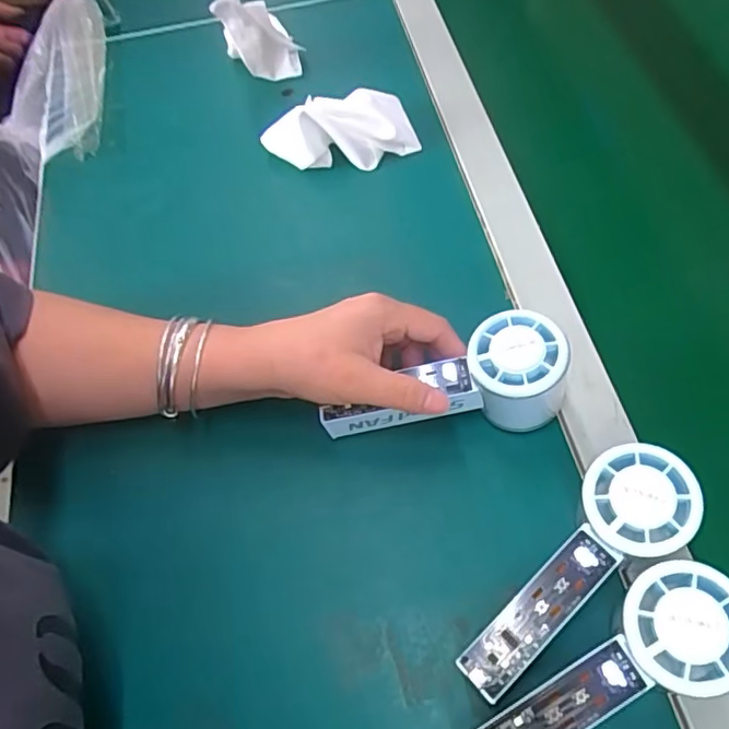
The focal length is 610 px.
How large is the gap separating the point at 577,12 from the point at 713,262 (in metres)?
0.744

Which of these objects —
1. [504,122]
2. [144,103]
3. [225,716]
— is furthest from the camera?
[504,122]

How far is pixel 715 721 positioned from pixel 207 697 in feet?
0.878

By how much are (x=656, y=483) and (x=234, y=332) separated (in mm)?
253

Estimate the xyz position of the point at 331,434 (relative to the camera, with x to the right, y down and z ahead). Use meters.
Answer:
(-0.019, 0.045, 0.389)

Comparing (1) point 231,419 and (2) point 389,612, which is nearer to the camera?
(2) point 389,612

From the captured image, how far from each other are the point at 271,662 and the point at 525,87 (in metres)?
1.439

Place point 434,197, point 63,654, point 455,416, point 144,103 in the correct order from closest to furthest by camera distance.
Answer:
point 63,654 < point 455,416 < point 434,197 < point 144,103

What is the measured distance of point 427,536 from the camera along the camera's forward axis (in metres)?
0.360

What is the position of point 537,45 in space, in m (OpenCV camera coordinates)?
(0.376, -0.687, 1.309)

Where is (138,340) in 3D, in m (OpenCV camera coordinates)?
(-0.134, -0.014, 0.384)

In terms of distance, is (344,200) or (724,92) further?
(724,92)

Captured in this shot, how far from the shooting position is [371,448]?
39.6cm

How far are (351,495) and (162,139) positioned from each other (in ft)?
1.218

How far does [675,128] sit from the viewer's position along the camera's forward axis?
1427 millimetres

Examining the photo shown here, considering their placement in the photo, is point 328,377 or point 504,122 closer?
point 328,377

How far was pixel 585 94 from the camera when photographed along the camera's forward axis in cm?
142.4

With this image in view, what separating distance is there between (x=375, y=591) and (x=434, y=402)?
0.369 ft

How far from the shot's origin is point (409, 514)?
370 millimetres

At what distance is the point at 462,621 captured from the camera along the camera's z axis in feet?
1.074

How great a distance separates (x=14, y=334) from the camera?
0.382 m

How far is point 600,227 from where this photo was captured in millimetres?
1689

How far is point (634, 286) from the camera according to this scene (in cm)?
171.4
